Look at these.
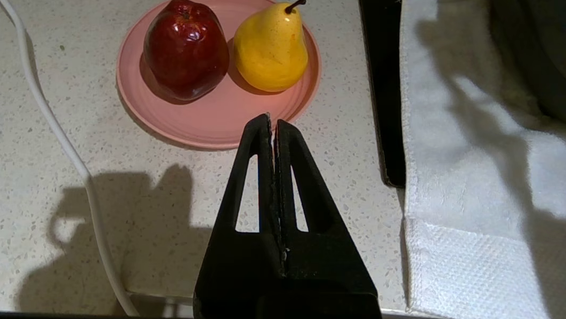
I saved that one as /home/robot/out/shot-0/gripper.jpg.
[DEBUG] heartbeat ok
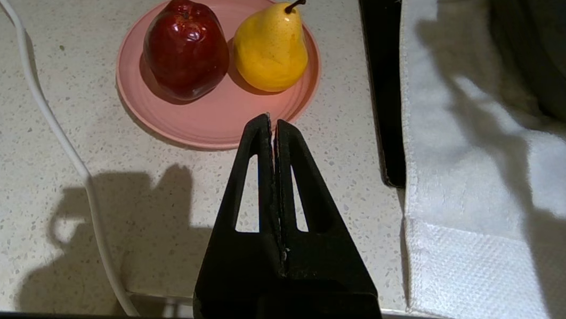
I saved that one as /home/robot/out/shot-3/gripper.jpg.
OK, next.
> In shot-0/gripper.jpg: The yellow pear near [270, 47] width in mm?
Probably around 64 millimetres.
